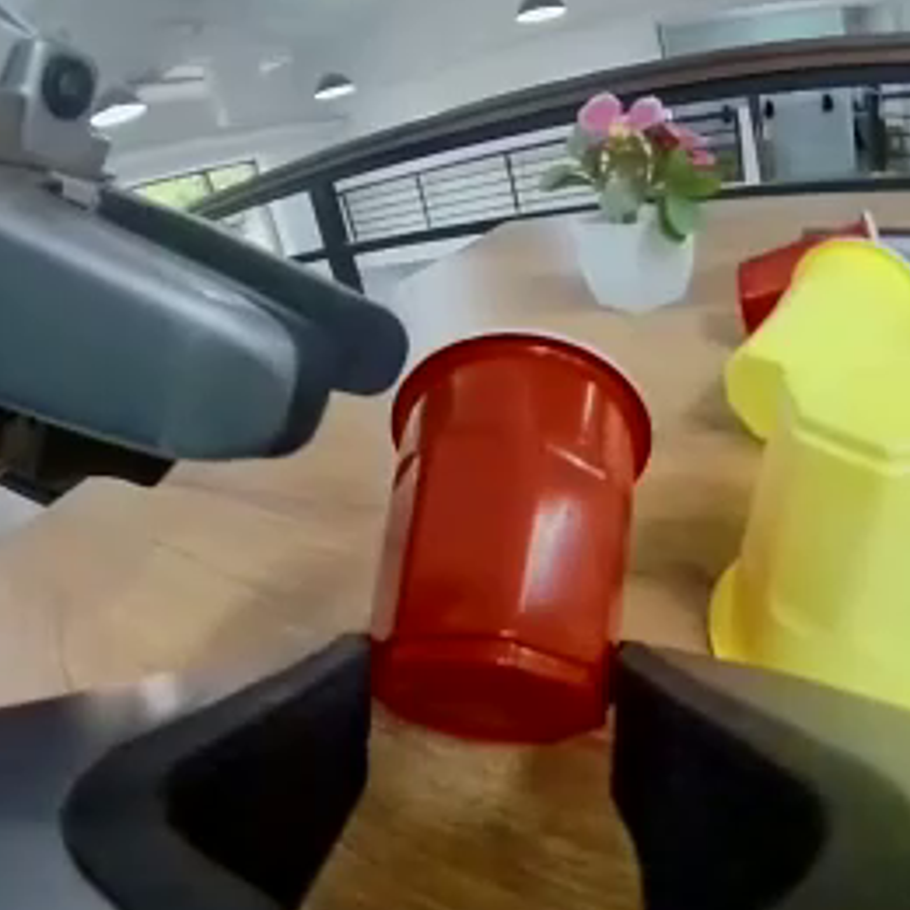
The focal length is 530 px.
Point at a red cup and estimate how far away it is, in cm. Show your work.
Position in the image: (526, 442)
Edge pixels: (491, 740), (530, 336)
Apparent span = sqrt((530 - 491)^2 + (740 - 336)^2) = 406 px
Physical span: about 8.7 cm
Depth = focal length * physical span / apparent span = 530 * 8.7 / 406 = 11.4 cm
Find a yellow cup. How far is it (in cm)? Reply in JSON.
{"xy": [852, 586], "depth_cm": 8.9}
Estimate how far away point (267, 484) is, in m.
0.266
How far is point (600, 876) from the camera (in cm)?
8.7
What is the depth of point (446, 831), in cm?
10.2
